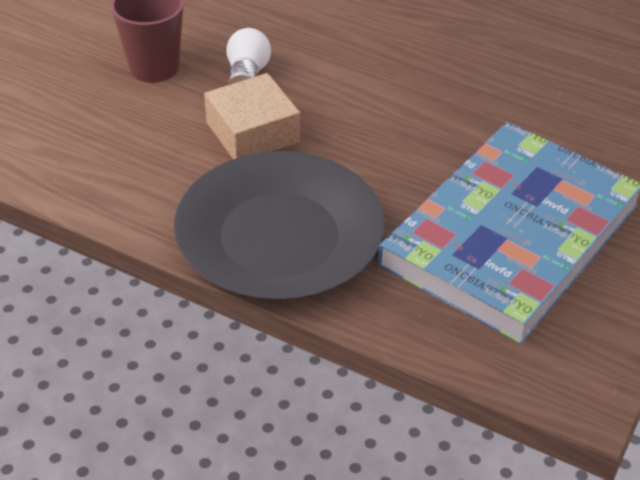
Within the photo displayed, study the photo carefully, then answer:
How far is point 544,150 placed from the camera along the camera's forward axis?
103.9cm

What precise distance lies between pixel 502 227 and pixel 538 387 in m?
0.151

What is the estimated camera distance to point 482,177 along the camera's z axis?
3.324ft

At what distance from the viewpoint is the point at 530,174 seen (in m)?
1.017

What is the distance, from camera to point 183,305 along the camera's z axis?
6.270ft

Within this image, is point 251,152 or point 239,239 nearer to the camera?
point 239,239

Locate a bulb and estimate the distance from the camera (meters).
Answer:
(247, 54), 1.117 meters

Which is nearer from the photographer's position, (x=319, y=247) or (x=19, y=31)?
(x=319, y=247)

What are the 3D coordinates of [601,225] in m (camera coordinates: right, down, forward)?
(0.236, -0.012, 0.973)

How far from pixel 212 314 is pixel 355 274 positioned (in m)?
0.988

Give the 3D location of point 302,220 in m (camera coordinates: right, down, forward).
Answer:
(-0.015, -0.017, 1.002)

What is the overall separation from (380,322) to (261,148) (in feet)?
0.739

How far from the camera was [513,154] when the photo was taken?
1035 millimetres

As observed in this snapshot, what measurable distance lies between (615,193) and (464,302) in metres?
0.180

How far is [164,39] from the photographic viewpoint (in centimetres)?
110.1

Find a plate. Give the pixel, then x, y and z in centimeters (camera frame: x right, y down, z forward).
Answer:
(279,224), at (-3.5, -1.3, 99.8)

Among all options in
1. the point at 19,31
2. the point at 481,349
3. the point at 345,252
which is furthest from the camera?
the point at 19,31

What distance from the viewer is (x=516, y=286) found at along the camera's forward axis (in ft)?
3.029

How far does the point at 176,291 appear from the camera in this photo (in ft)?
3.209
